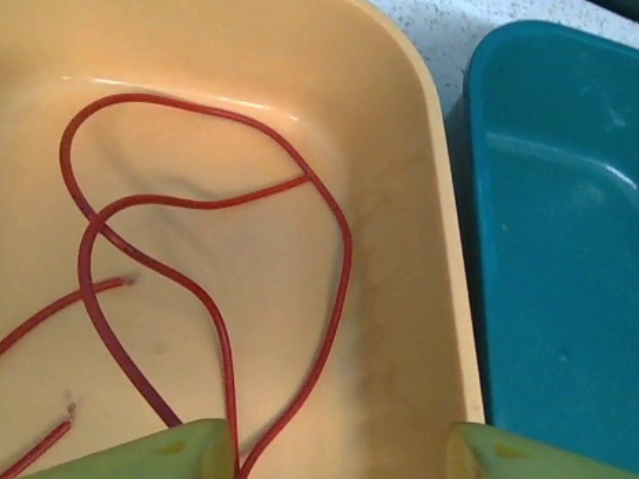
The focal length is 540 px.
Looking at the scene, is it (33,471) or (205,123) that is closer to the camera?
(33,471)

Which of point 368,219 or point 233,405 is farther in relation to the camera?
point 368,219

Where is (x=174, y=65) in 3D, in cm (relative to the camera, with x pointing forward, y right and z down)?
(21.3, -5.7, -6.8)

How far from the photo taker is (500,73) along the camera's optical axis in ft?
0.75

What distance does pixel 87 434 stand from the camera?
166 mm

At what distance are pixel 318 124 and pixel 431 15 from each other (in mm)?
122

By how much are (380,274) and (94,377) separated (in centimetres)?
10.3

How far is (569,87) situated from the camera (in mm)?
243

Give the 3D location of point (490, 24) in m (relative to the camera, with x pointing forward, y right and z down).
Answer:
(0.314, 0.101, -0.126)

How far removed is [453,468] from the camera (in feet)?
0.29

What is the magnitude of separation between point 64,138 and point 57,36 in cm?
3.5

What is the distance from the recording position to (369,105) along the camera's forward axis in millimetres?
207

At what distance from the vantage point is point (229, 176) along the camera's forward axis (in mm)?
216

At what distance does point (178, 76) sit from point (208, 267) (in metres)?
0.08

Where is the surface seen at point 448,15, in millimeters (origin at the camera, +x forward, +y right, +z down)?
(305, 73, -127)

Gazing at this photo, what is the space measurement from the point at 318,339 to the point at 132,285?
69 millimetres

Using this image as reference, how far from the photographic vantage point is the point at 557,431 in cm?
21.6

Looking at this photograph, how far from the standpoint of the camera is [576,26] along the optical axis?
1.110ft

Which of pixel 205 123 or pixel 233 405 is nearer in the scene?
pixel 233 405

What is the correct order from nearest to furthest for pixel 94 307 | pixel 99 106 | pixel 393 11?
pixel 94 307 → pixel 99 106 → pixel 393 11

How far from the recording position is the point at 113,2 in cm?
18.7

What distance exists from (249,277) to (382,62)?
0.303 ft

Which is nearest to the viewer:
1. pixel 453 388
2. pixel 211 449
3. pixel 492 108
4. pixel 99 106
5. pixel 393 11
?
pixel 211 449
